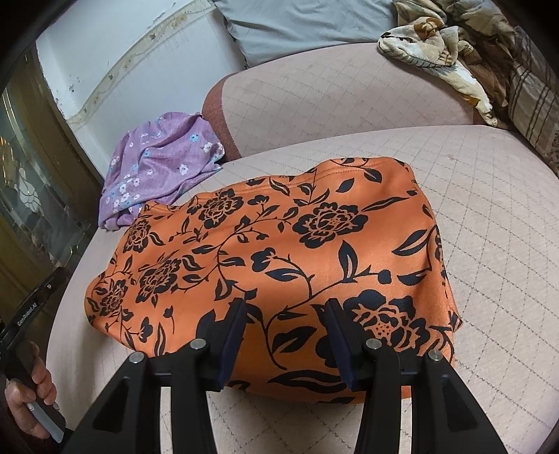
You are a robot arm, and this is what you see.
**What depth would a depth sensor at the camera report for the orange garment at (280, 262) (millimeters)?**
Its depth is about 192 mm.

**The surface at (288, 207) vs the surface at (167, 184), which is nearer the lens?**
I'd say the surface at (288, 207).

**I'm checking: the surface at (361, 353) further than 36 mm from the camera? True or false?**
true

